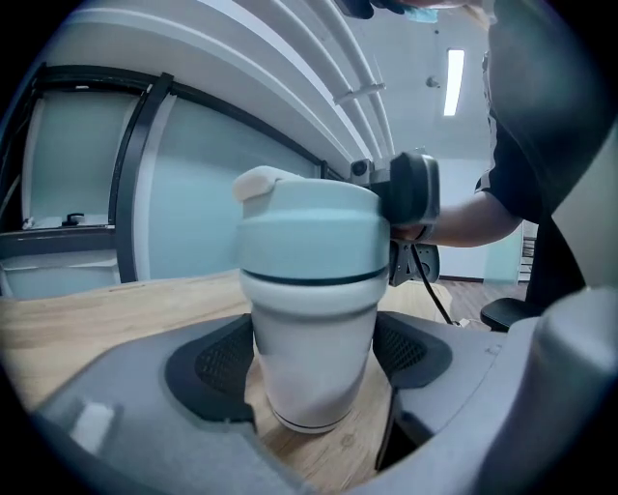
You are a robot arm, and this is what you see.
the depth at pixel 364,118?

Roughly 107.7 cm

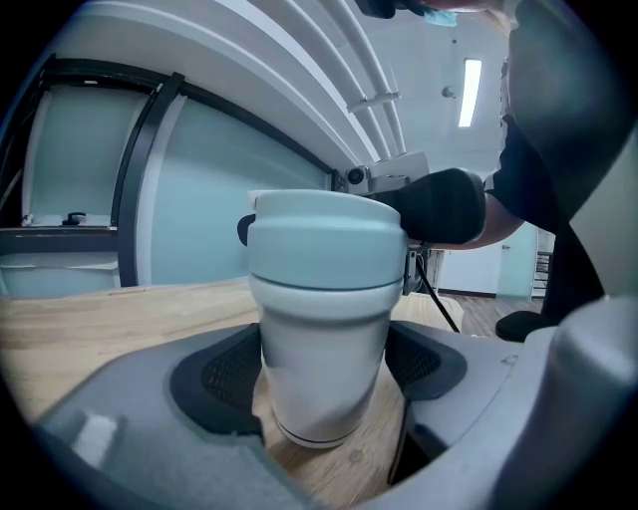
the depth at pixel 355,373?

Roughly 6.2 cm

